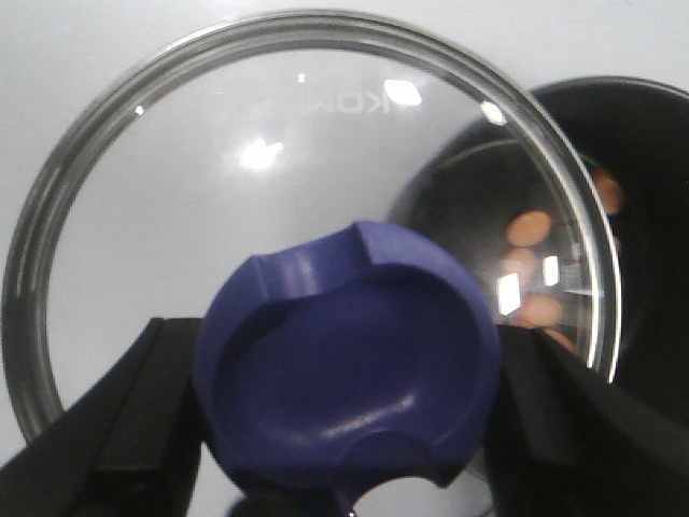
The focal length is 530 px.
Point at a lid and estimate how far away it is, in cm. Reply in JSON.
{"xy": [118, 205], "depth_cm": 28.9}
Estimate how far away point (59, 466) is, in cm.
7.1
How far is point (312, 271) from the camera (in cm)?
8.5
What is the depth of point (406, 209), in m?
0.246
